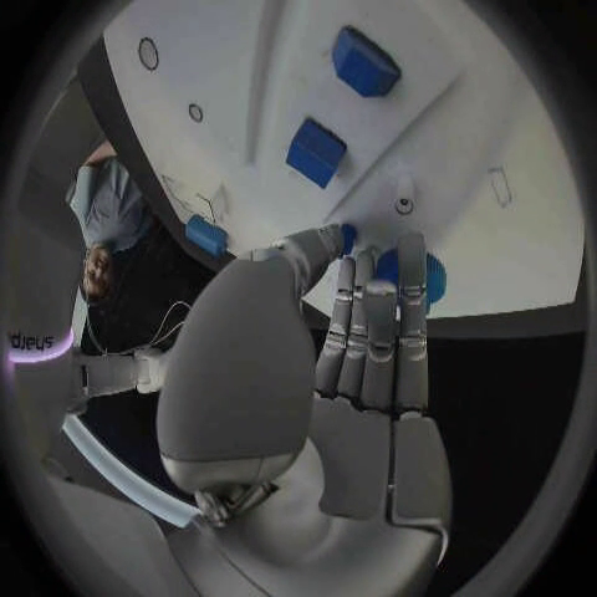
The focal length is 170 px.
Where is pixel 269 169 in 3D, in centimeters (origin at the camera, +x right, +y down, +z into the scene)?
(-2.2, -7.2, 10.3)

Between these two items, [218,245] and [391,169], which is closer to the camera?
[391,169]

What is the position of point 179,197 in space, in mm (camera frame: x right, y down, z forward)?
(-143, -97, 155)

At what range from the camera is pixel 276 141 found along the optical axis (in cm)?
8.1

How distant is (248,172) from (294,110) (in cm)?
6.5

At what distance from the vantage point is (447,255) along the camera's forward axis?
0.09m

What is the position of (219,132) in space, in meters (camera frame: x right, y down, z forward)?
(-0.052, -0.086, 0.081)

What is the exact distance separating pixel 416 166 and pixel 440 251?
5.7 centimetres

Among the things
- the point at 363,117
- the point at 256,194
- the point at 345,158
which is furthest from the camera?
the point at 256,194

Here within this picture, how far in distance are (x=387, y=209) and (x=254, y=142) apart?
90 millimetres

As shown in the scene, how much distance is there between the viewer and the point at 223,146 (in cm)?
9.0

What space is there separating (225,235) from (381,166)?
22.7 cm

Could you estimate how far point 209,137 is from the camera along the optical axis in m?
0.09

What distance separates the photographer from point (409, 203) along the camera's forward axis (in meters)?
0.06

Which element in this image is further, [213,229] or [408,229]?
[213,229]

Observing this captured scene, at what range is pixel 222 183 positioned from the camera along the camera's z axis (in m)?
0.13

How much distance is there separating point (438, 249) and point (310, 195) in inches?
3.68

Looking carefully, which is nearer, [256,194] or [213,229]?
[256,194]

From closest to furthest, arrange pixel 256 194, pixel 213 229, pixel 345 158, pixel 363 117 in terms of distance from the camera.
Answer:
pixel 363 117, pixel 345 158, pixel 256 194, pixel 213 229

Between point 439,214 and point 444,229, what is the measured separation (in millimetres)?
11

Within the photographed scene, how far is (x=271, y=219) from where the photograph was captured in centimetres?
15.5

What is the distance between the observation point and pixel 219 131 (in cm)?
8.0

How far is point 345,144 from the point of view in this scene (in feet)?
0.21
